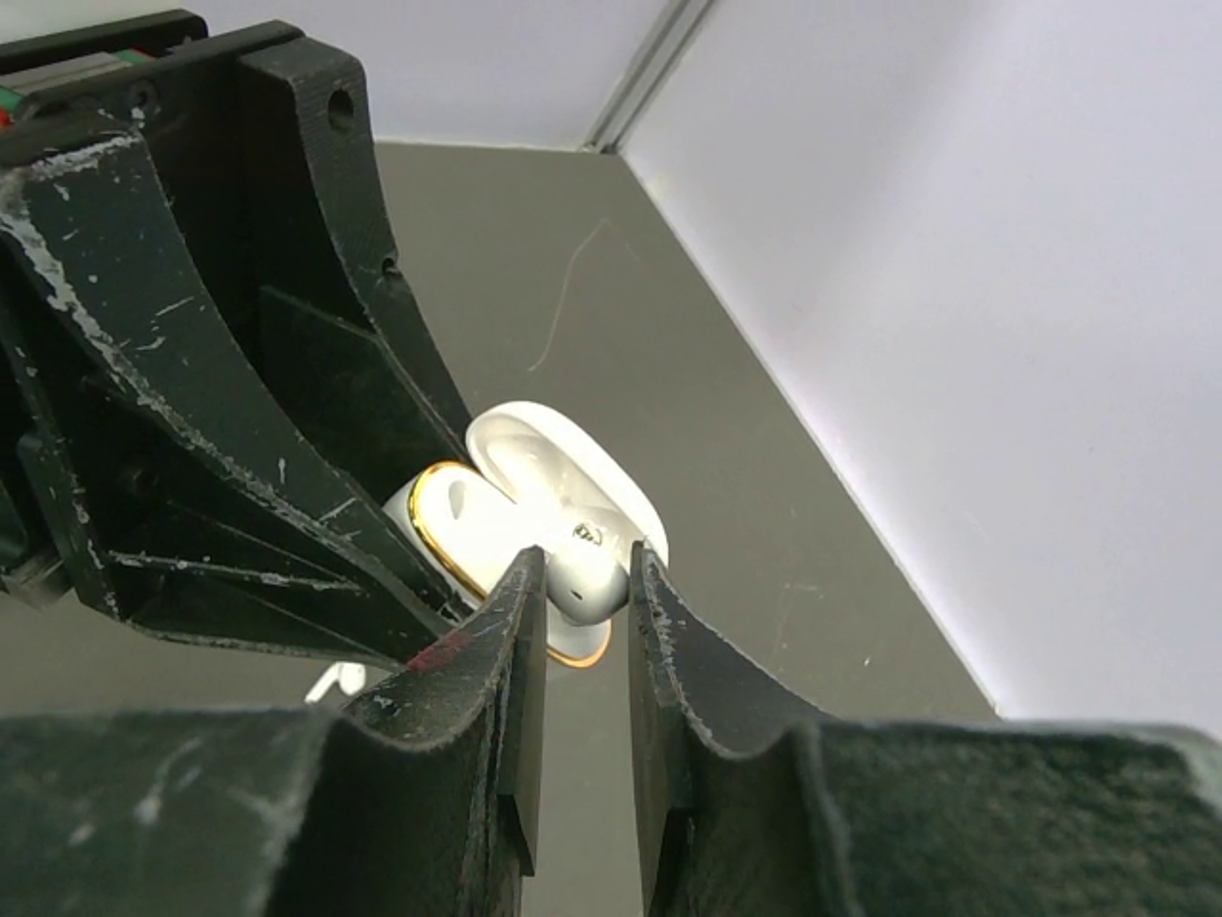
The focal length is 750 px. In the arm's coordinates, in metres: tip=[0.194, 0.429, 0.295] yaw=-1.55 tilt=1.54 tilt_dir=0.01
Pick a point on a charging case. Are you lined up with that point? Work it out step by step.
Charging case: pixel (548, 486)
Going straight down, the gripper lands at: (591, 566)
Gap right in the picture ≈ -0.008 m
Gap up in the picture ≈ 0.020 m
Picture right, in the arm's axes = (cos(yaw), sin(yaw)) = (cos(-1.55), sin(-1.55)) = (0.021, -1.000)
Picture up, in the arm's axes = (-sin(yaw), cos(yaw)) = (1.000, 0.021)
Move = gap right × picture right + gap up × picture up = -0.008 × (0.021, -1.000) + 0.020 × (1.000, 0.021) = (0.020, 0.008) m
Target = tip + move = (0.194, 0.429) + (0.020, 0.008) = (0.214, 0.437) m
Length of the move = √(0.020² + 0.008²) = 0.022 m
Lined up (within 0.02 m)? 0.022 ≥ 0.02, so no
